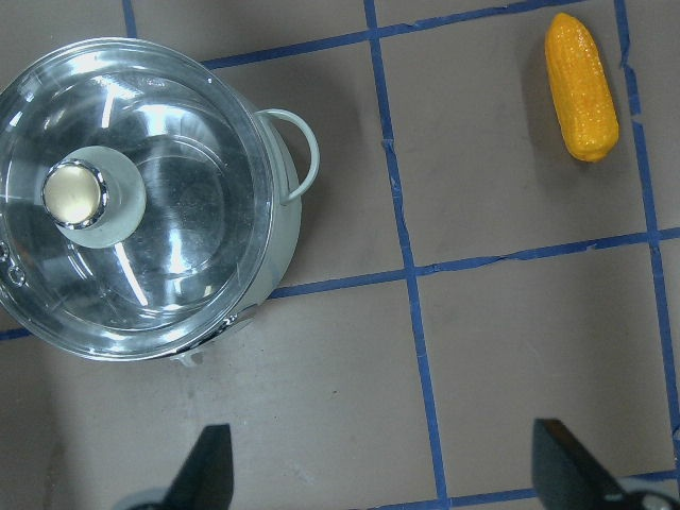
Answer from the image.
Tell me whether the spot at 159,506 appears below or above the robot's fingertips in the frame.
below
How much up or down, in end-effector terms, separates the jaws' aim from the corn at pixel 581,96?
up 17.3 cm
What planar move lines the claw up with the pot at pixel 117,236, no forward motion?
left 17.3 cm and up 5.4 cm
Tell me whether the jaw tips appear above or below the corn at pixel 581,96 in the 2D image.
below
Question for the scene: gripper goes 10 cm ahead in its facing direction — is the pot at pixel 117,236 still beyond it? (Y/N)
Y
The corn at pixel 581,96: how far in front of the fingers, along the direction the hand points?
29.2 cm
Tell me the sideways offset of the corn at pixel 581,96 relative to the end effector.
right 20.0 cm
